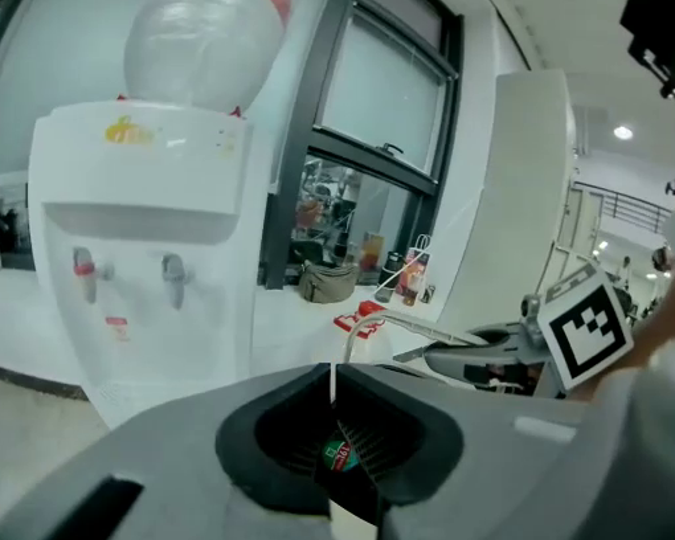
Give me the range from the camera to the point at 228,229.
Looking through the camera, the point at 228,229 is about 21.0 cm away.
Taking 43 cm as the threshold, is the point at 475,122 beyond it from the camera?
Yep
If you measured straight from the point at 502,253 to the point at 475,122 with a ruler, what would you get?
The actual distance between the point at 502,253 and the point at 475,122 is close to 79.8 cm.
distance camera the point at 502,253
The point at 502,253 is at a depth of 84.4 cm.
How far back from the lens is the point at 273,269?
Measured from the camera, the point at 273,269 is 80.7 cm away.
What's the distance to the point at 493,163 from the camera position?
Measured from the camera, the point at 493,163 is 84.9 cm away.
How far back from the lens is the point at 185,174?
The point at 185,174 sits 15.5 cm from the camera.
